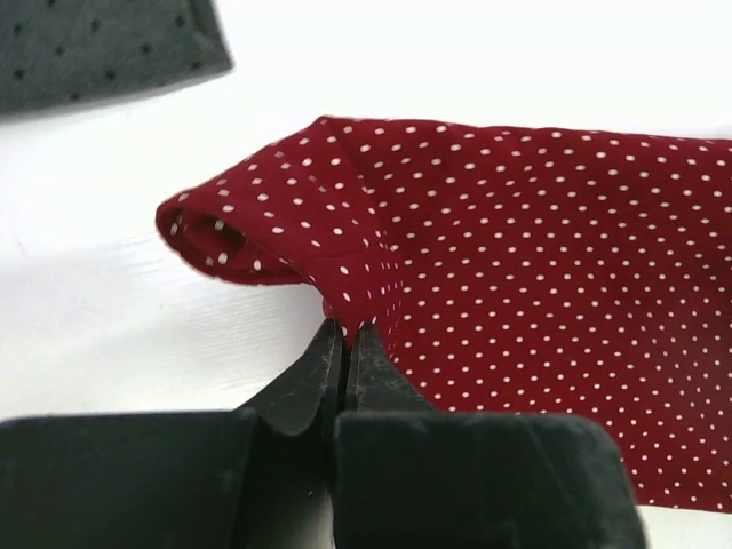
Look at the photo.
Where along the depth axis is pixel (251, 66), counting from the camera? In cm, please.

Roughly 24.1 cm from the viewpoint.

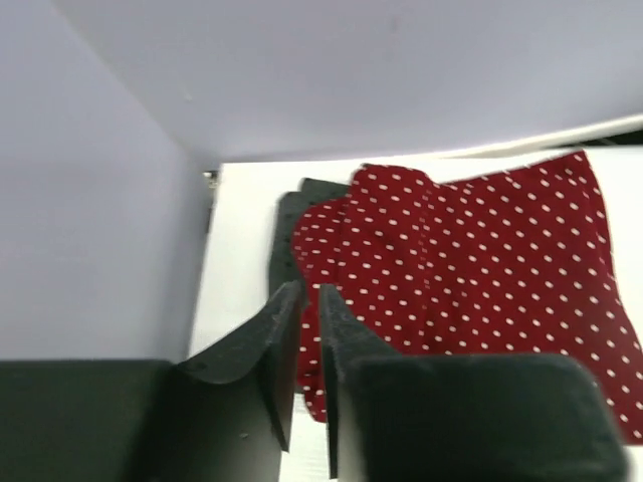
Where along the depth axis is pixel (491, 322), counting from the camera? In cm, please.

Roughly 27.6 cm from the viewpoint.

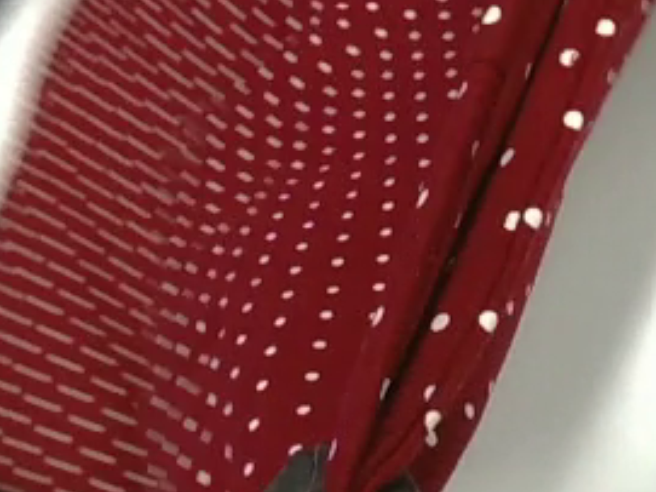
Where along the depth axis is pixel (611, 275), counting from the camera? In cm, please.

Roughly 32.1 cm from the viewpoint.

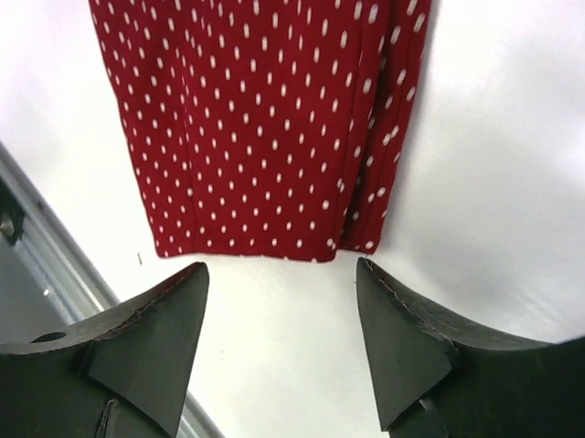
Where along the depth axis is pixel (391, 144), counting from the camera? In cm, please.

Roughly 17.2 cm from the viewpoint.

